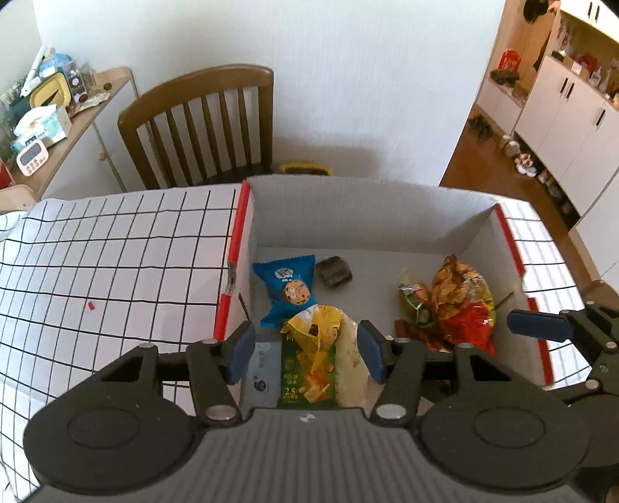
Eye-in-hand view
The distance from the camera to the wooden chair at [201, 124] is 766 millimeters.
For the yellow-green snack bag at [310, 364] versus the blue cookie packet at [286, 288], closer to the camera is the yellow-green snack bag.
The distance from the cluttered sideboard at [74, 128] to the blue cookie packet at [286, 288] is 718 millimeters.
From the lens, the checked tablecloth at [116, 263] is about 333 millimeters away.
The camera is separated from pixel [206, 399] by 64 millimeters.
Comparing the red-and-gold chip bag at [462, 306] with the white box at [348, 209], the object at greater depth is the white box.
